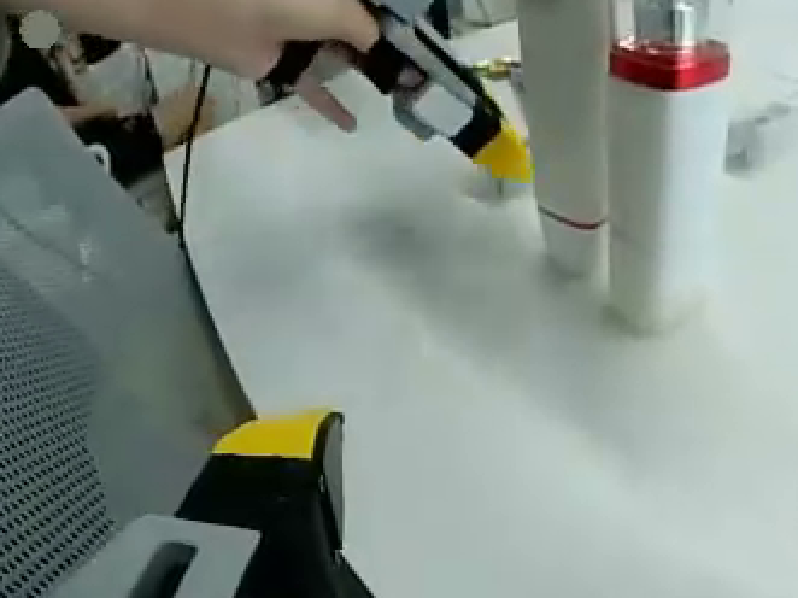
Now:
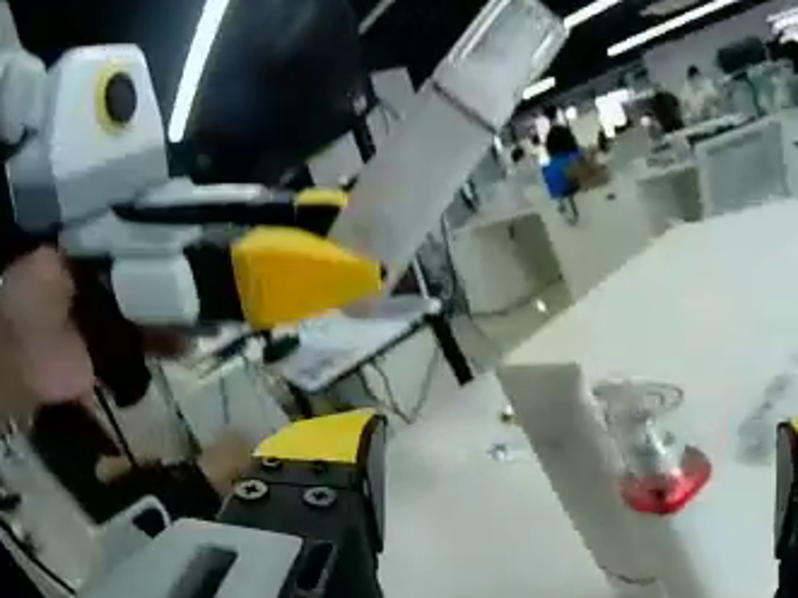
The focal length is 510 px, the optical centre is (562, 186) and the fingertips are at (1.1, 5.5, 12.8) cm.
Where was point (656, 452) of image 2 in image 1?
[676, 15]
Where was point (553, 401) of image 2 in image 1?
out of view
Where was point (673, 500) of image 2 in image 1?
[680, 70]
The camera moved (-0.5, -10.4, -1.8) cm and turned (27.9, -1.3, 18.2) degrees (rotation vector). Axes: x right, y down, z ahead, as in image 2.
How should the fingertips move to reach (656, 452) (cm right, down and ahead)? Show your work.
Same point in image 1: (676, 15)
Lens distortion: too large to triangulate
Depth ≈ 19.8 cm
Right of the camera ≈ 4.1 cm
Down from the camera ≈ 11.6 cm
From the fingertips = (right, down, depth) - fingertips = (4.1, 11.6, 19.8) - (1.1, 5.5, 12.8) = (3.0, 6.1, 7.0) cm
Between the fingers? no
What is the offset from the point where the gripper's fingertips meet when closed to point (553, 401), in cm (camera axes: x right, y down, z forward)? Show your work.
Same point in image 1: out of view, so can't triangulate
Depth ≈ 23.9 cm
Right of the camera ≈ -0.4 cm
Down from the camera ≈ 10.7 cm
From the fingertips = (right, down, depth) - fingertips = (-0.4, 10.7, 23.9) - (1.1, 5.5, 12.8) = (-1.5, 5.2, 11.1) cm
Between the fingers? no
